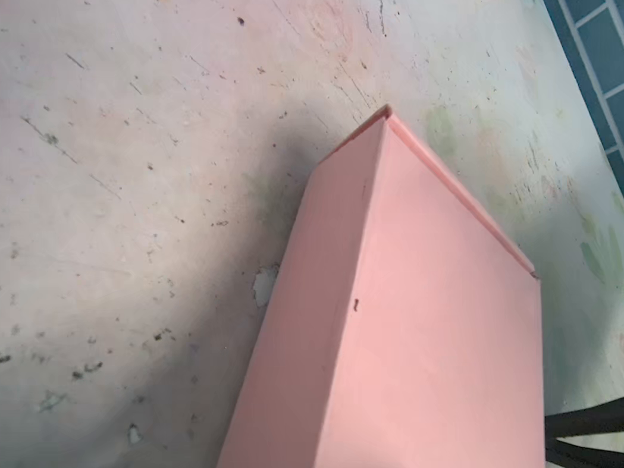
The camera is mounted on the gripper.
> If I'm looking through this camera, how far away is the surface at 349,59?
22.5 cm
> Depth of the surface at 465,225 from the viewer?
15.0 cm
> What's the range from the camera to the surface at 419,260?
12.5 cm
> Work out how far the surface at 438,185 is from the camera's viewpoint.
14.7 cm
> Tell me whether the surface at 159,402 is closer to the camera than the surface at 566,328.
yes
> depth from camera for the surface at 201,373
11.8 cm
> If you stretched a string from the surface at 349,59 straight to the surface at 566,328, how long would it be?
23.9 cm
